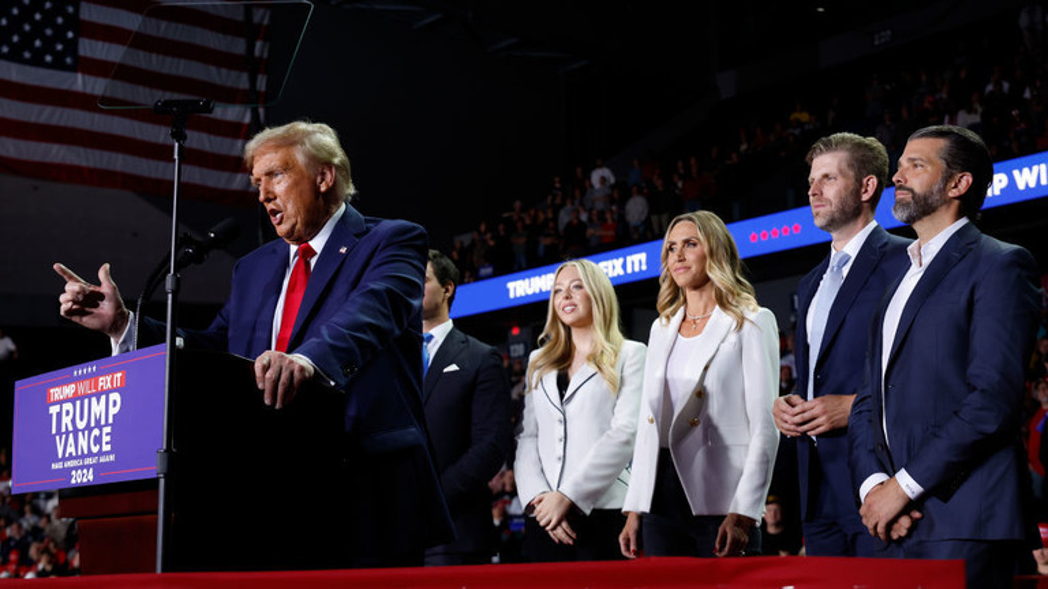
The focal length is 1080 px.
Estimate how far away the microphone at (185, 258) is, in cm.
238.9
